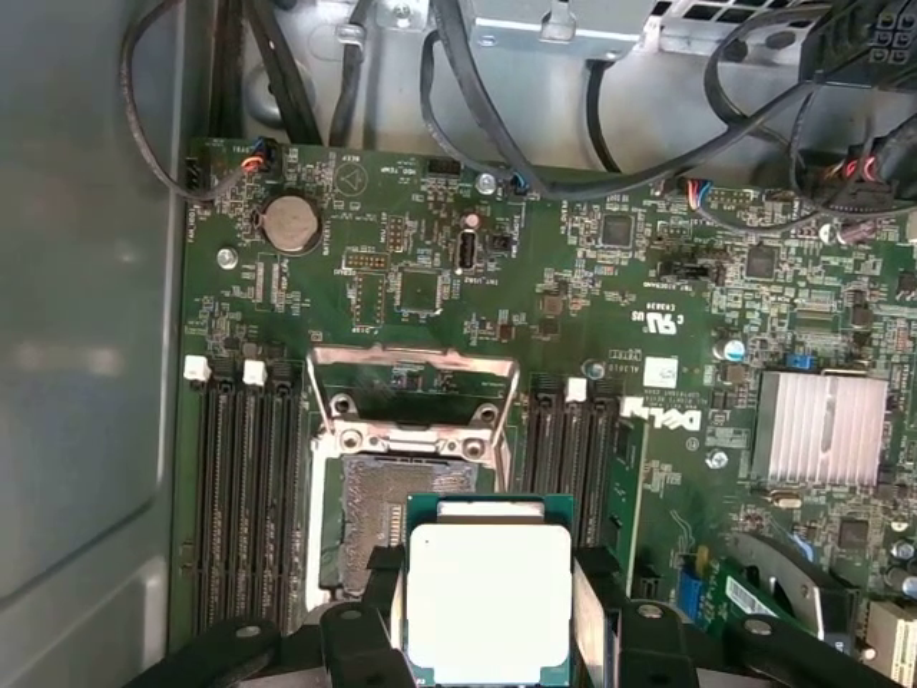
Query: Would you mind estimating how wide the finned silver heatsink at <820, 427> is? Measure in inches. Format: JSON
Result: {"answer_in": 1.9}
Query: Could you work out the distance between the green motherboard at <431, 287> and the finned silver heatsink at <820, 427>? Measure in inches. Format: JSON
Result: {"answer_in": 6.3}
